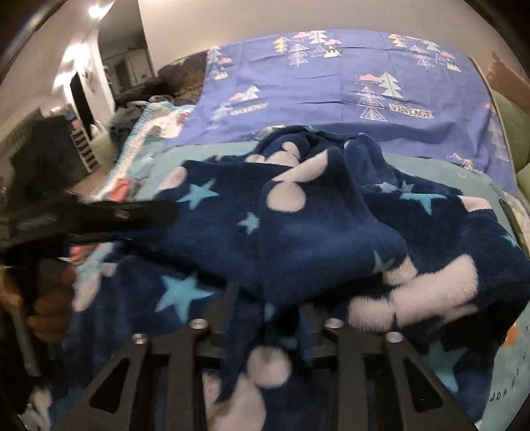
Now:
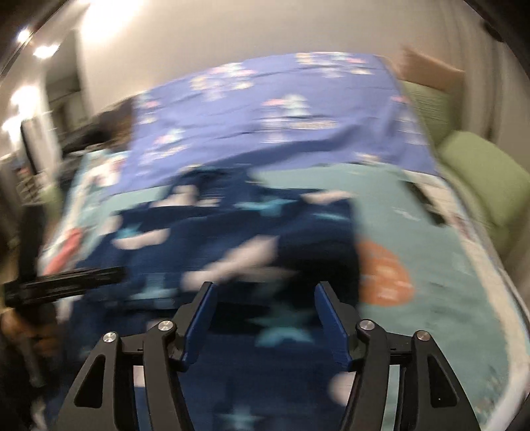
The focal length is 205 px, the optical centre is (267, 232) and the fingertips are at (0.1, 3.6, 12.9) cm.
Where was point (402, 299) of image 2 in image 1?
[511, 339]
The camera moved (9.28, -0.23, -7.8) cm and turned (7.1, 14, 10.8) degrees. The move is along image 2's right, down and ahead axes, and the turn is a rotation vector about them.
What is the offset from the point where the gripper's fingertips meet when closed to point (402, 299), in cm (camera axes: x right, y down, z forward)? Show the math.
Same point in image 1: (511, 339)
Lens distortion: too large to triangulate
Depth by eye ≈ 18.6 cm
Right of the camera ≈ 15.4 cm
Down from the camera ≈ 7.6 cm
From the fingertips = (right, down, depth) − fingertips = (15.4, 7.6, 18.6) − (0.1, 3.6, 12.9) = (15.3, 4.0, 5.7) cm
Would closing now pinch that exact spot? no
